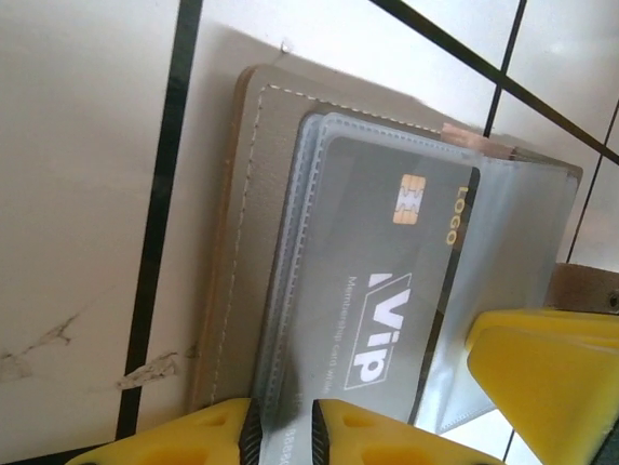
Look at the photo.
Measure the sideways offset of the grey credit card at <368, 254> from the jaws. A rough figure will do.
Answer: 2 centimetres to the right or so.
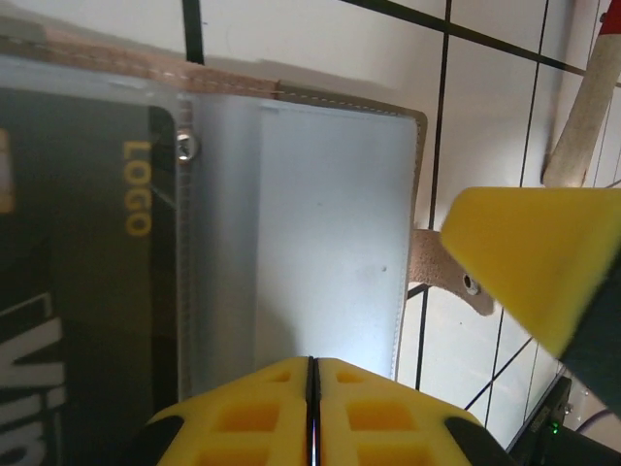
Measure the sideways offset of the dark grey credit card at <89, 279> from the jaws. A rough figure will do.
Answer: 4 centimetres to the left or so.
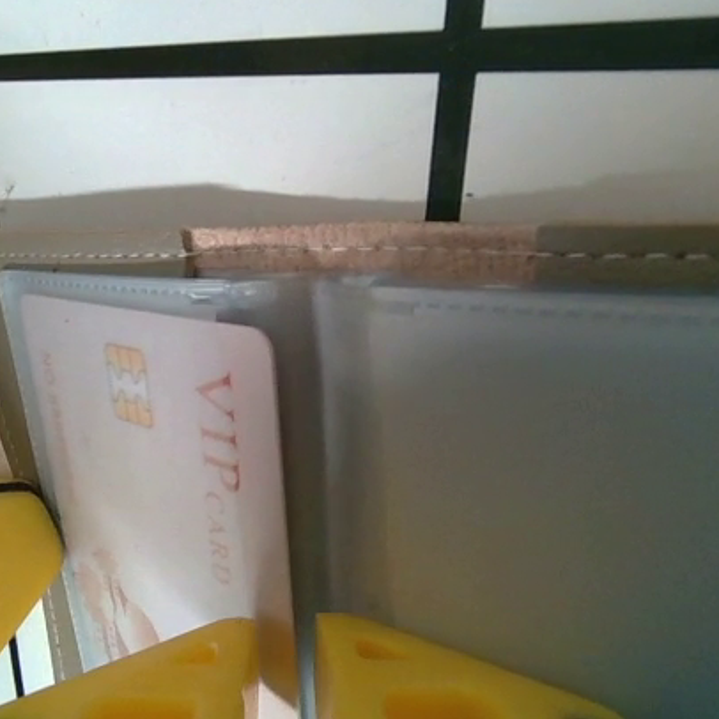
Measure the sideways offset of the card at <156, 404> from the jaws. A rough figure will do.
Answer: 2 centimetres to the left or so.
